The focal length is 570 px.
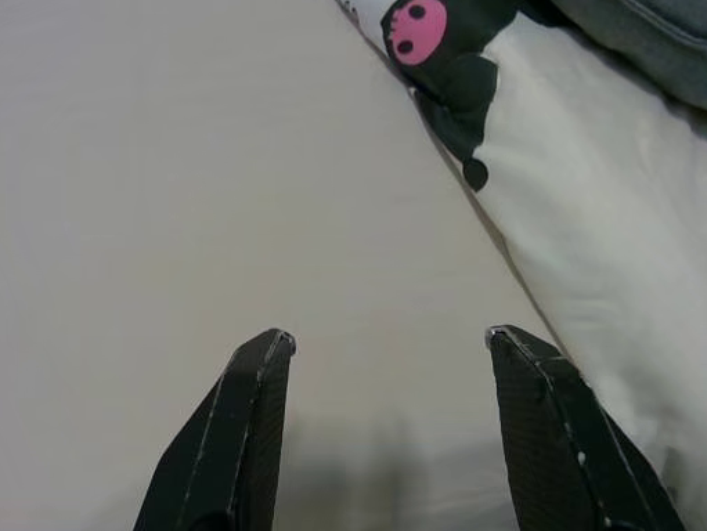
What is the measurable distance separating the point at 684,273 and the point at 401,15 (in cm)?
22.0

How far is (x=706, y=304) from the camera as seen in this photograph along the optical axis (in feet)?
0.81

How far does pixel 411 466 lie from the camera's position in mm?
240

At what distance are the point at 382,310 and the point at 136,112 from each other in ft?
0.72

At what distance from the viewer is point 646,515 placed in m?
0.07

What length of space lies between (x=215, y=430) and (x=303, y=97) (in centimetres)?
31.7

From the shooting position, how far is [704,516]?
0.26 m

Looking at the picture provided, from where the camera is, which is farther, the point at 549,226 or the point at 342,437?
the point at 549,226

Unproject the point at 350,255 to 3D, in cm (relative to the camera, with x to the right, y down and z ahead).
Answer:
(-0.1, -0.5, 30.1)

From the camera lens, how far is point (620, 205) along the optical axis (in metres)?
0.27

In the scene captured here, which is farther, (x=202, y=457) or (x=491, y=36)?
(x=491, y=36)

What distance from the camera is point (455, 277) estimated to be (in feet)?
0.95

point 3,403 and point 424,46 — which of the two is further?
point 424,46

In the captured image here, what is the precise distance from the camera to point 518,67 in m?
0.31

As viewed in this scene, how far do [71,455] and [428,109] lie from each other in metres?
0.26

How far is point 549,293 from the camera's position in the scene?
275 millimetres

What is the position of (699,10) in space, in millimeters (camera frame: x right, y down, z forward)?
(163, -120, 274)
